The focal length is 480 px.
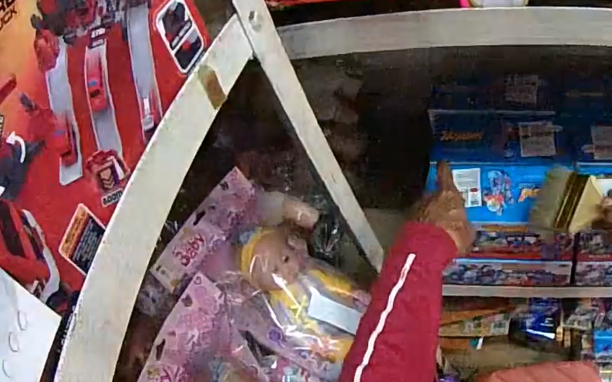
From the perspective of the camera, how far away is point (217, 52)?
1.062ft

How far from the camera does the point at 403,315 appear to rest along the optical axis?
1.355ft

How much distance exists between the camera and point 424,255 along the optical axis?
0.445m

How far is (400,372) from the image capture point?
15.22 inches

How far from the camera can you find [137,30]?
0.849 feet

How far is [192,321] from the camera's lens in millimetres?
612

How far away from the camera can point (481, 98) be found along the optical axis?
714 mm

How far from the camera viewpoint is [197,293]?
0.622m

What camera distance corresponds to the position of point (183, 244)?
2.251ft
